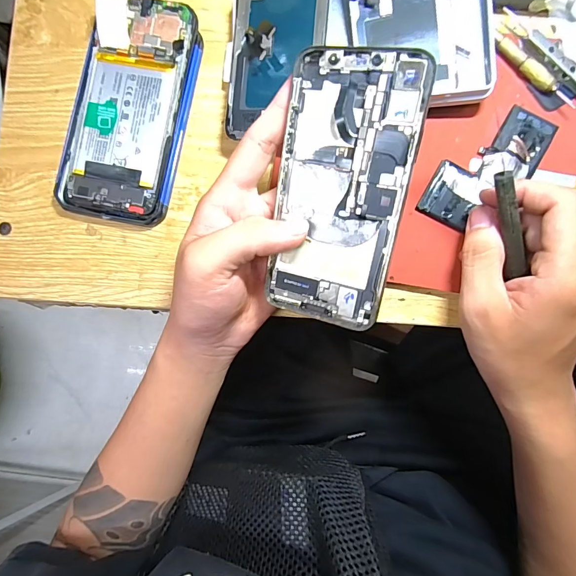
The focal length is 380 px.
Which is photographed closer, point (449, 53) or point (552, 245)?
point (552, 245)

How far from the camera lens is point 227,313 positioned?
224mm

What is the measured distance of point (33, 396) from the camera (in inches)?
40.79

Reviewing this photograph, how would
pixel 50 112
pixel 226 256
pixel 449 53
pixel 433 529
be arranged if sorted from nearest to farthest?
pixel 226 256 → pixel 449 53 → pixel 50 112 → pixel 433 529

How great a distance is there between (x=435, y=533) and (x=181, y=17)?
462 mm

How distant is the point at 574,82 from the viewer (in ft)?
0.90

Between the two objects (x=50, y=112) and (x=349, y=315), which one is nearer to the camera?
(x=349, y=315)

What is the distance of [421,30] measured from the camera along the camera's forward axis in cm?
26.9

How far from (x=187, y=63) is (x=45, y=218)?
16.5 centimetres

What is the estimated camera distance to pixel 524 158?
271 mm

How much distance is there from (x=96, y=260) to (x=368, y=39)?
0.26 m

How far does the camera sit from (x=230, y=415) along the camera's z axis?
376 millimetres

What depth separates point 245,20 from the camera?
279 millimetres

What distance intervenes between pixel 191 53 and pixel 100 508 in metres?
0.36

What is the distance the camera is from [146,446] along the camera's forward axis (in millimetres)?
278

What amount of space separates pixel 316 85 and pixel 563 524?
311 mm

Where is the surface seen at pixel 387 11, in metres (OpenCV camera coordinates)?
(0.069, -0.194, 0.268)

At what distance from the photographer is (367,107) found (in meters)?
0.19

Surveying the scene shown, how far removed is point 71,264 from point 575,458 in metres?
0.38

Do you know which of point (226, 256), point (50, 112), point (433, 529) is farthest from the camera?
point (433, 529)

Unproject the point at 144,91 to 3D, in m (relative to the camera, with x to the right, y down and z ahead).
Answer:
(-0.108, -0.147, 0.277)

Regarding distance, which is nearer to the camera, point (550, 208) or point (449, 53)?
point (550, 208)

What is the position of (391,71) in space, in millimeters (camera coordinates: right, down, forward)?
(48, -103, 181)
